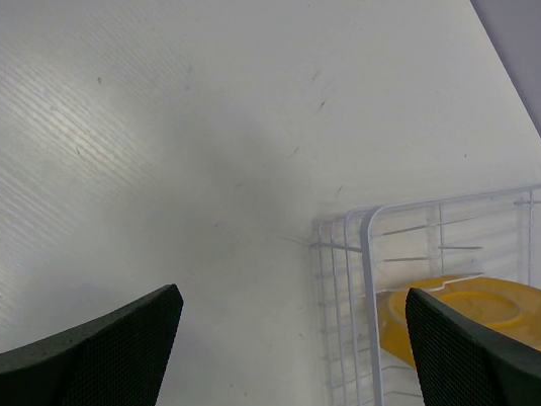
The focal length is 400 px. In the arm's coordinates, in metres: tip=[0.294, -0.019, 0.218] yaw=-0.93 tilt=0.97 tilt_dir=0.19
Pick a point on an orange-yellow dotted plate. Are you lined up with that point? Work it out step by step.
Orange-yellow dotted plate: pixel (527, 314)
Where the gripper would land if lowered vertically: (166, 256)
Gap right in the picture ≈ 0.285 m
Gap up in the picture ≈ -0.051 m
Picture right, in the arm's axes = (cos(yaw), sin(yaw)) = (cos(-0.93), sin(-0.93)) = (0.598, -0.802)
Picture up, in the arm's axes = (-sin(yaw), cos(yaw)) = (0.802, 0.598)
Move = gap right × picture right + gap up × picture up = 0.285 × (0.598, -0.802) + (-0.051) × (0.802, 0.598) = (0.130, -0.259) m
New position = tip + move = (0.294, -0.019) + (0.130, -0.259) = (0.424, -0.278) m
Length of the move = √(0.130² + (-0.259)²) = 0.290 m
Lined up (within 0.02 m)? 0.290 ≥ 0.02, so no
